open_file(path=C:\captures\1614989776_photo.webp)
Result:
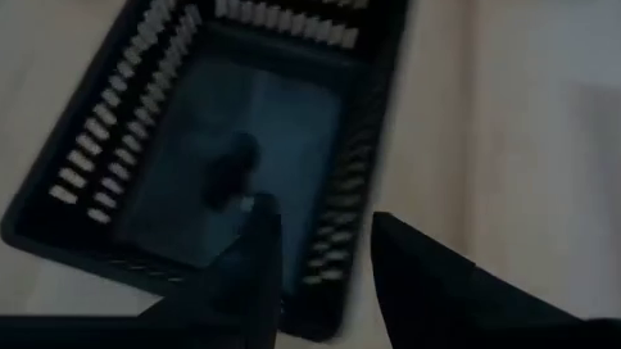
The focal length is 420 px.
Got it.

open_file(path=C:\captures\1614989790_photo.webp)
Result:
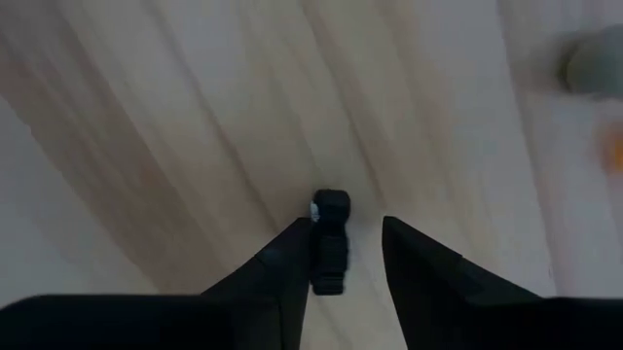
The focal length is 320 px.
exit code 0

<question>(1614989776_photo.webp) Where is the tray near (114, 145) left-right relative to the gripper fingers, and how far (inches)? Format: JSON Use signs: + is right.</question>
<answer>{"right_in": -3.2}</answer>
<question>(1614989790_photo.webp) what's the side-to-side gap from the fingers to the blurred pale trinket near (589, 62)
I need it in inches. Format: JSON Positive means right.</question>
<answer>{"right_in": 3.1}</answer>
